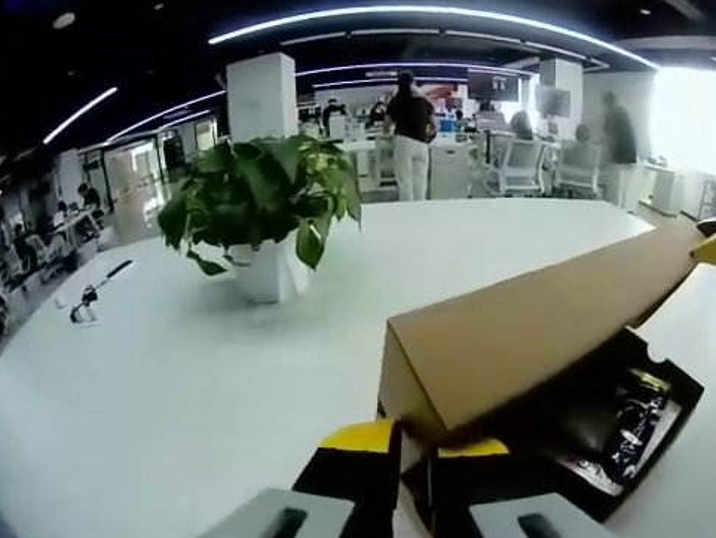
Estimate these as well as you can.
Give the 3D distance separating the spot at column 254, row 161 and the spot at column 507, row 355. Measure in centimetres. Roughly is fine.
41

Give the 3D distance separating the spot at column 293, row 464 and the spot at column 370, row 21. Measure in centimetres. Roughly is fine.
503

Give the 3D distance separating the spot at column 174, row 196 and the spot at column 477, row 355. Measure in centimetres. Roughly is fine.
46

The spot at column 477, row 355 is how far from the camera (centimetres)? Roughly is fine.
9

